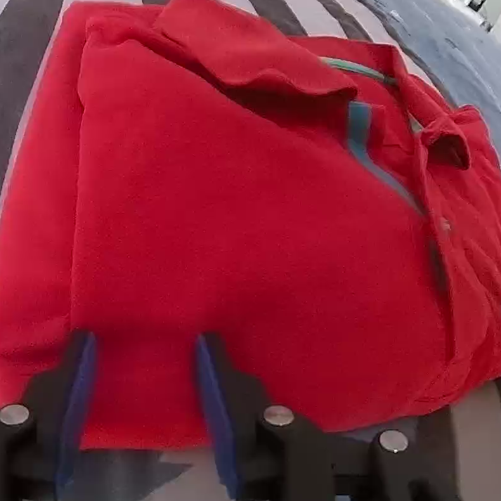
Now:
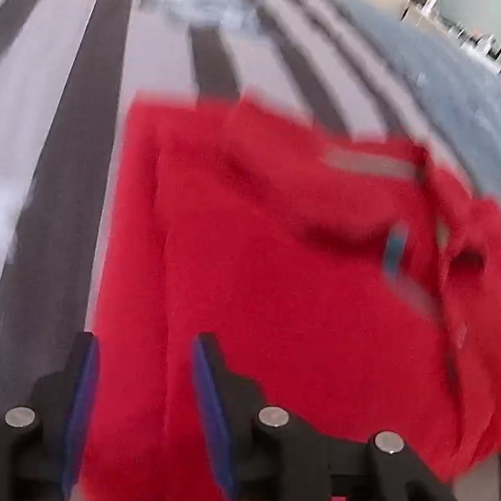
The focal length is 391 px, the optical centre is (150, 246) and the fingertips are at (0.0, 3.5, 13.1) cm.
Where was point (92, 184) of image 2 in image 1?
[21, 84]
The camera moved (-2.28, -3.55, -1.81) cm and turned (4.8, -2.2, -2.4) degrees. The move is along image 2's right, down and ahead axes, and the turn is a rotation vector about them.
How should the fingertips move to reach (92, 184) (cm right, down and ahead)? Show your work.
In image 1: (21, 84)
Lens distortion: too large to triangulate
Depth by eye ≈ 19.5 cm
Right of the camera = (x - centre x) × depth / focal length = (92 - 150) × 19.5 / 391 = -2.9 cm
Down from the camera = (y - centre y) × depth / focal length = (184 - 246) × 19.5 / 391 = -3.1 cm
From the fingertips = (right, down, depth) - fingertips = (-2.9, -3.1, 19.5) - (0.0, 3.5, 13.1) = (-2.9, -6.6, 6.4) cm
Between the fingers? no
